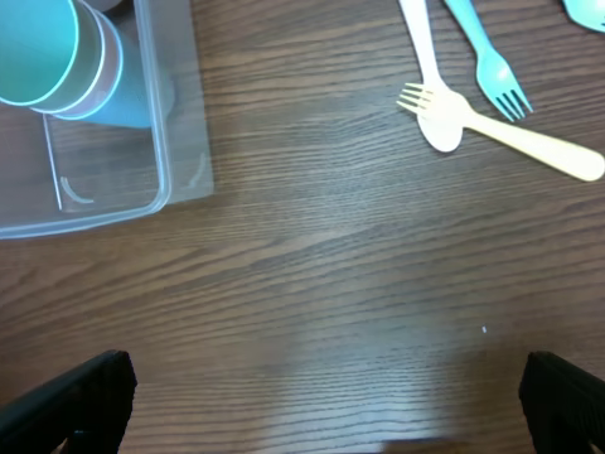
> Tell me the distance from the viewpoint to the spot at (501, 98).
It's 0.298m away.
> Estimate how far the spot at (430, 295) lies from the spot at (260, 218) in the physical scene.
Roughly 0.156m in a straight line.
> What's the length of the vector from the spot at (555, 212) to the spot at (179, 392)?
Around 0.359m.
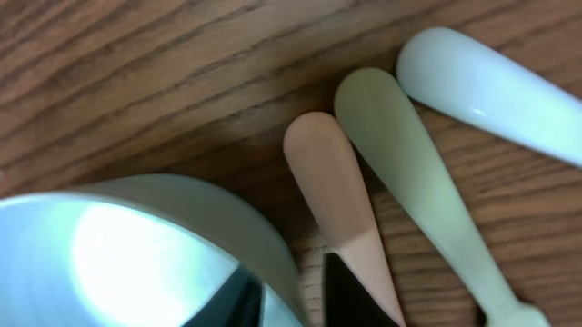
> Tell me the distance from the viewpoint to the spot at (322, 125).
It's 0.101m away.
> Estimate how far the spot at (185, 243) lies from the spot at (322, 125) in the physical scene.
Roughly 0.070m in a straight line.
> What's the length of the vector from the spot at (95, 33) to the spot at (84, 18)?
Around 0.005m.
